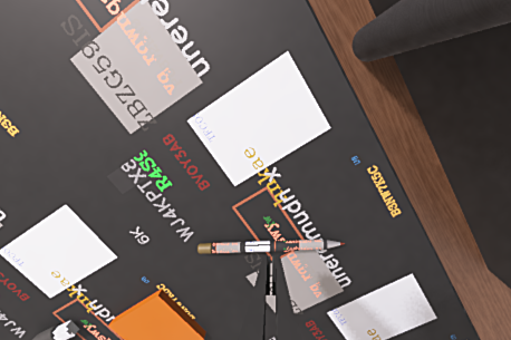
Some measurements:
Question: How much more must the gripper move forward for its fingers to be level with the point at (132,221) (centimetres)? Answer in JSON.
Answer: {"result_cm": 5.8}

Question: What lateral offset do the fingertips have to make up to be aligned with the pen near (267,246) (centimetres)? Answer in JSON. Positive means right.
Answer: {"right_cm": -0.4}

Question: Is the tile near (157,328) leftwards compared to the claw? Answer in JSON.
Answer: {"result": true}

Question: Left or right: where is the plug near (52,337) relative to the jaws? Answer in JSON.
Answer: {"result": "left"}

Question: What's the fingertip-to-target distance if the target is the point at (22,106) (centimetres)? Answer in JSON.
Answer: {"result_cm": 19.3}

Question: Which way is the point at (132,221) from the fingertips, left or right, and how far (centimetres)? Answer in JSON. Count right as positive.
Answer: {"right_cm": -10.8}

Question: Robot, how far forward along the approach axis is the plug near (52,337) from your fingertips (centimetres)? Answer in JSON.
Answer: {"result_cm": 5.1}

